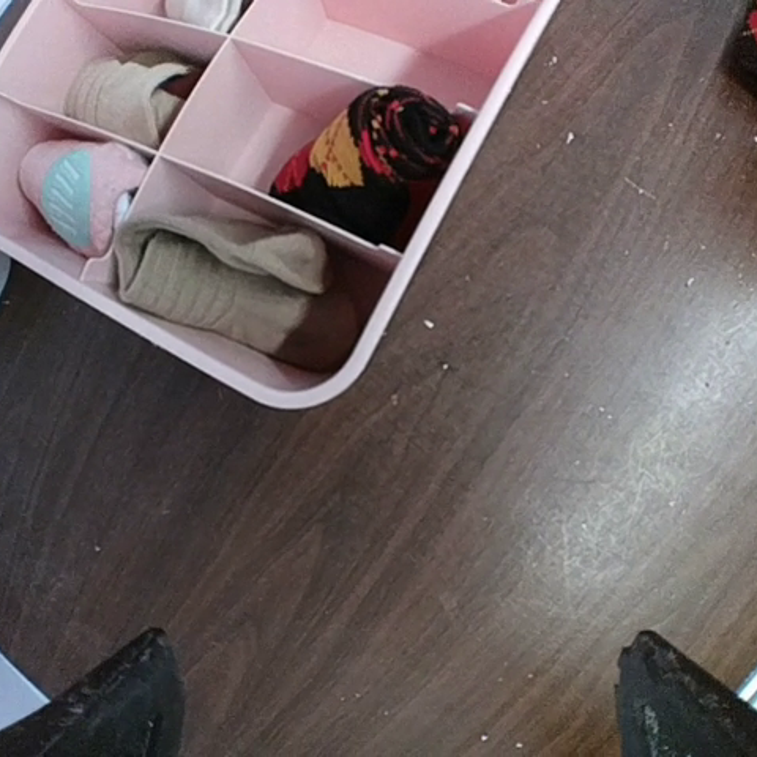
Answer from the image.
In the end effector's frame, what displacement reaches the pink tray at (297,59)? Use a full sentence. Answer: Getting the fingertips onto the pink tray requires moving 4.1 cm to the left, 13.4 cm up and 15.6 cm forward.
